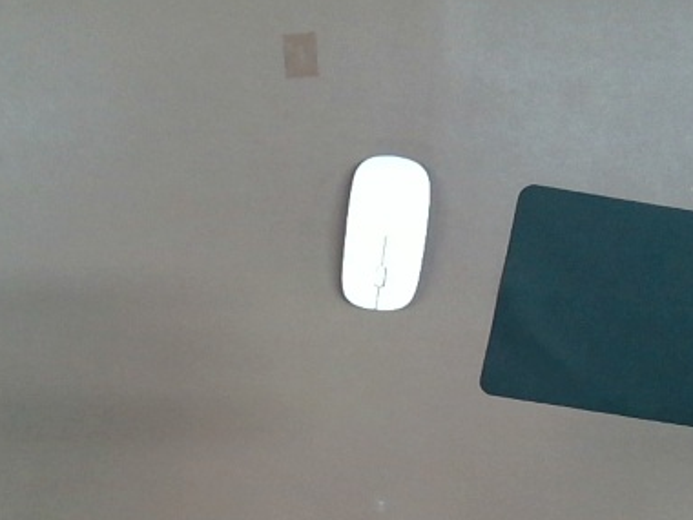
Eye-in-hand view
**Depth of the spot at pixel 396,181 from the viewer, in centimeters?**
52.5 cm.

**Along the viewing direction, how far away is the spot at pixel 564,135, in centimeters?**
53.5 cm.

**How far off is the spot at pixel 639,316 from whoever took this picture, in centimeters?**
54.8 cm.

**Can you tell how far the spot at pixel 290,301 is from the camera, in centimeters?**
54.1 cm.

